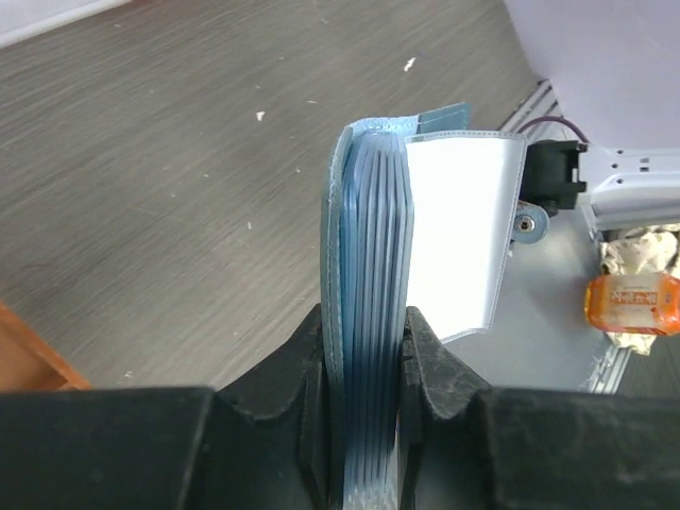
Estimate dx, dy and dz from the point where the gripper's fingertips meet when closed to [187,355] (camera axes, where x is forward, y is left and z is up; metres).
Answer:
(0.238, 0.133, -0.064)

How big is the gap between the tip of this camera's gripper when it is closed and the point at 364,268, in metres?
0.05

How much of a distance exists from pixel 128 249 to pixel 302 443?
326 mm

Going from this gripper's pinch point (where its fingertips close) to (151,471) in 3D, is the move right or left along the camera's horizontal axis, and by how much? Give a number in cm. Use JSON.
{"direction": "left", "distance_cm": 2.1}

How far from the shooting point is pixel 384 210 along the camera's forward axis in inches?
3.72

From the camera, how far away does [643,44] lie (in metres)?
0.65

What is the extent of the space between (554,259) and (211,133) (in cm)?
60.3

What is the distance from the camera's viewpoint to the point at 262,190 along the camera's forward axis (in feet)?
1.44

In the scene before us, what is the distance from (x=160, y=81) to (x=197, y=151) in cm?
6.2

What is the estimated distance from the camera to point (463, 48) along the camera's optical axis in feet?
2.12

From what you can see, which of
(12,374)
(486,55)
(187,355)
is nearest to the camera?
(12,374)

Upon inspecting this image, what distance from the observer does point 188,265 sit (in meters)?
0.39

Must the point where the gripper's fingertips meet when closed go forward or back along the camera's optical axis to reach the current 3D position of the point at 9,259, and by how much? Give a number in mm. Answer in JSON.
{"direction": "forward", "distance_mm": 172}

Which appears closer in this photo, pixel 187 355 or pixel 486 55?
pixel 187 355

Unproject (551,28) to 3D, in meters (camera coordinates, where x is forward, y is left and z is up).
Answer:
(0.718, -0.343, 0.367)

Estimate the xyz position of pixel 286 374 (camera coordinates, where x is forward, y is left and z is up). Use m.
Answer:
(0.090, 0.010, -0.023)

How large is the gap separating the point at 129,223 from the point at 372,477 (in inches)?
12.55

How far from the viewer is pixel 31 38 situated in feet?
1.10

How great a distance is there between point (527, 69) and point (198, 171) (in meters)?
0.61

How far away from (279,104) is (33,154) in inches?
8.37

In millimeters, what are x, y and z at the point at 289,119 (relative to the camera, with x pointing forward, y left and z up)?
(461, 49, 135)

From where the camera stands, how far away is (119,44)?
1.217 ft

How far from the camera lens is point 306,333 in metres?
0.12

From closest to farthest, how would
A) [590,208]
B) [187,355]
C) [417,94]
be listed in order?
[187,355] < [417,94] < [590,208]

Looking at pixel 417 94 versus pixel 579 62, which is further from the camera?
pixel 579 62

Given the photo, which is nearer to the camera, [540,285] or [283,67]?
[283,67]

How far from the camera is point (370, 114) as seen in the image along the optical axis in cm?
52.8
